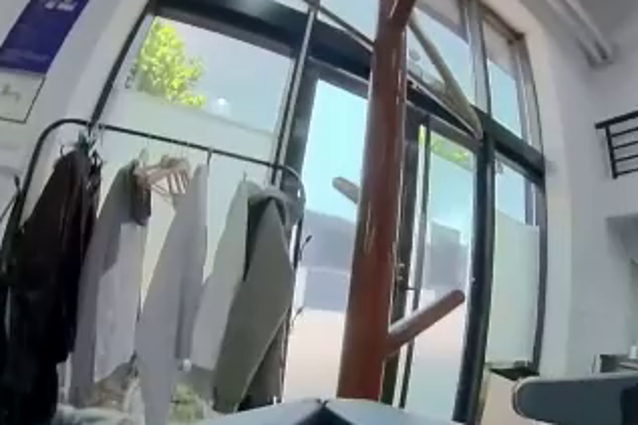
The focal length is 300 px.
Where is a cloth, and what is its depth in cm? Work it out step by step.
Position in the image: (164, 339)
Opposite edges: (148, 294), (198, 302)
Span in the image = sqrt((198 - 148)**2 + (302 - 294)**2) = 51 px
True span ~ 13.5 cm
Distance from the camera = focal length * true span / span in the image = 300 * 13.5 / 51 = 79.4 cm
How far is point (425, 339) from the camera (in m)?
1.809
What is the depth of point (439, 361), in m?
1.850
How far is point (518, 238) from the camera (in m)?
2.325
